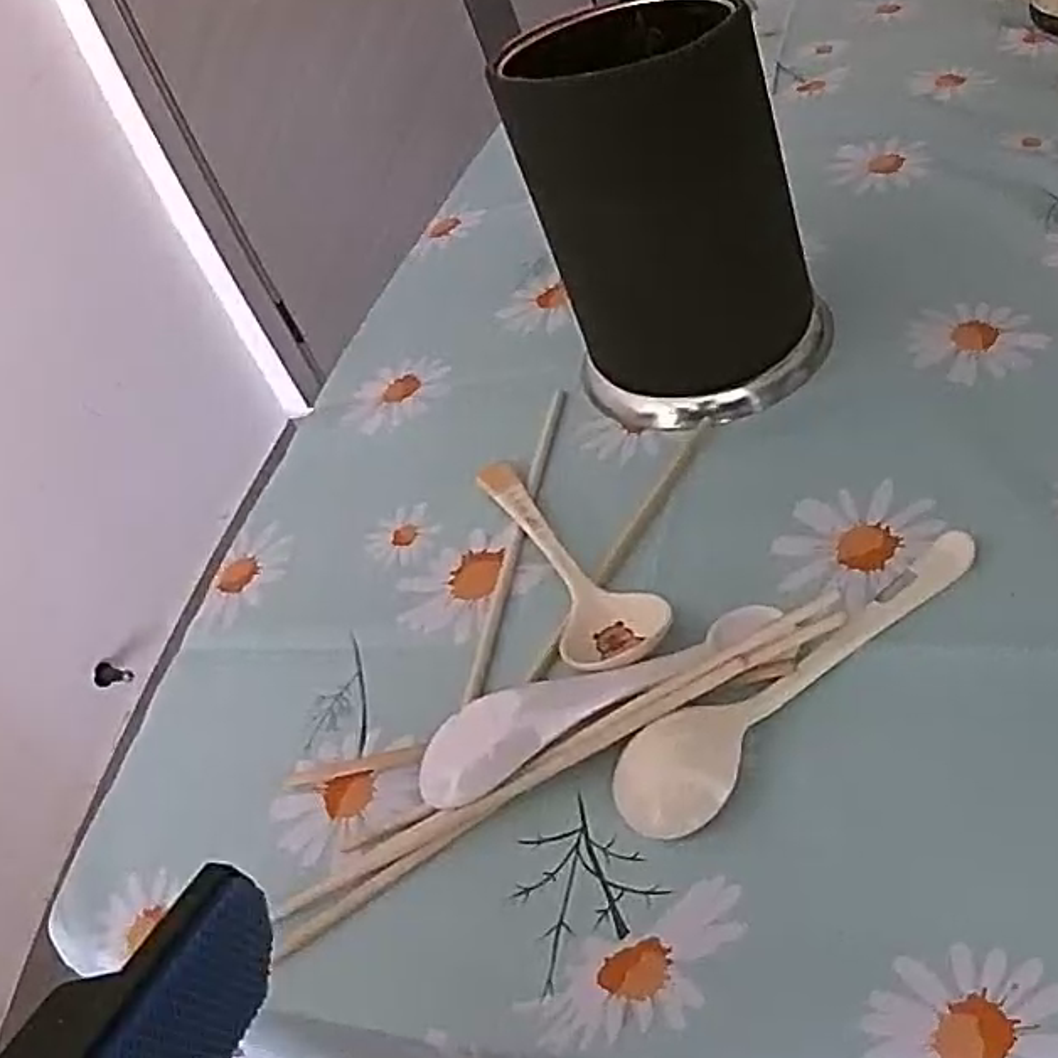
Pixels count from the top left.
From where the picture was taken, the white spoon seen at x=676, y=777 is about 32.3 centimetres away.
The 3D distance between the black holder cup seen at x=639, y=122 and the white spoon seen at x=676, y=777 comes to 23.2 centimetres.
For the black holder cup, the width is 10.1 centimetres.
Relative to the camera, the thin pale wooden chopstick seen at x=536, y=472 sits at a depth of 45.3 centimetres.
